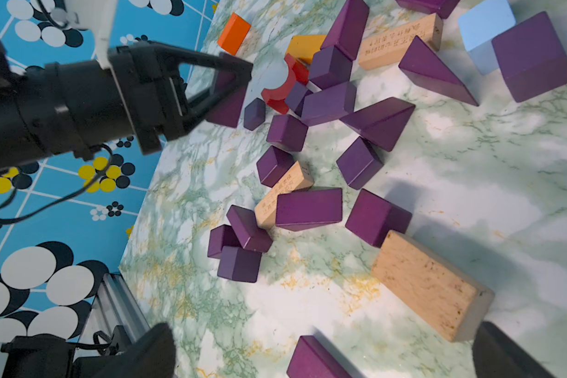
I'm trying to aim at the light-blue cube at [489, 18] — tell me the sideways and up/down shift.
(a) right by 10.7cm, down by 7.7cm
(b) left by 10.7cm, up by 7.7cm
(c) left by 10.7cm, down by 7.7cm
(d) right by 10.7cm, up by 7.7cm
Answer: (d) right by 10.7cm, up by 7.7cm
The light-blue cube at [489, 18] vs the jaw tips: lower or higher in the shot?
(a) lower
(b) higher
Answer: (b) higher
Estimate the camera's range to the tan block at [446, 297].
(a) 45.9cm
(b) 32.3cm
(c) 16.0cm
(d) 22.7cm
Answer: (c) 16.0cm
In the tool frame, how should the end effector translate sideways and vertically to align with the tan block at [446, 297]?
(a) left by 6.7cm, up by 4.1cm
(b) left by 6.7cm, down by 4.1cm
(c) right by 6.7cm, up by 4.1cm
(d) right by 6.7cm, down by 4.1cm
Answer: (d) right by 6.7cm, down by 4.1cm
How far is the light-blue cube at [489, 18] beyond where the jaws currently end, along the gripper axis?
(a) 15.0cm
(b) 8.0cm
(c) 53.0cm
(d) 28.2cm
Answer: (a) 15.0cm
